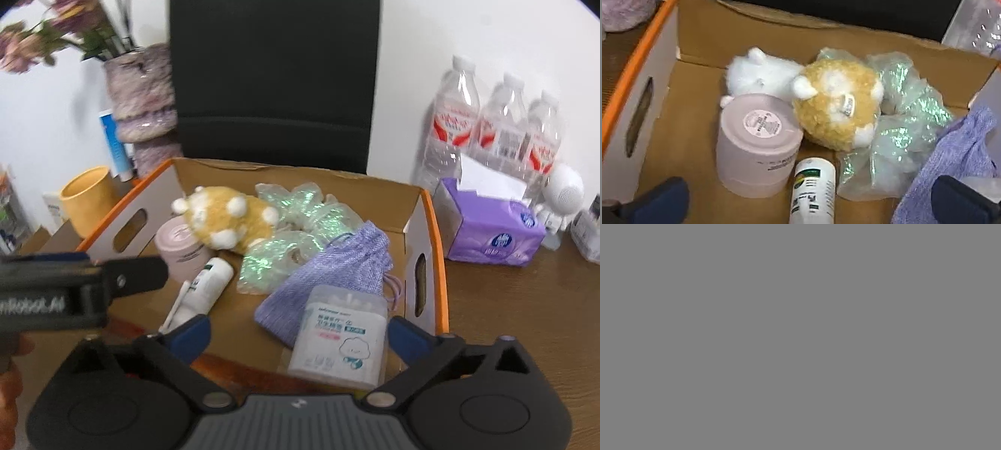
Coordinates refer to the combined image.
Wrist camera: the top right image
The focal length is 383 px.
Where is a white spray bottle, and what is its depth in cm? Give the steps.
Location: (810, 208)
Opposite edges: (789, 218), (834, 220)
Size in pixels = √((834 - 789)² + (220 - 218)²) = 45 px
Real size ≈ 2.8 cm
Distance = focal length × real size / size in pixels = 383 × 2.8 / 45 = 23.8 cm
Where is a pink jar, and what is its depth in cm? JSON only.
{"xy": [758, 147], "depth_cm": 22.9}
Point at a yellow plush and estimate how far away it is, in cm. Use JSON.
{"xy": [835, 101], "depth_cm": 22.0}
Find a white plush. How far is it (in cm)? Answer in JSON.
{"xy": [764, 70], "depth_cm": 28.3}
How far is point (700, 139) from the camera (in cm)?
28.5
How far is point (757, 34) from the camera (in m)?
0.33
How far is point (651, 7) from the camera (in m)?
0.39
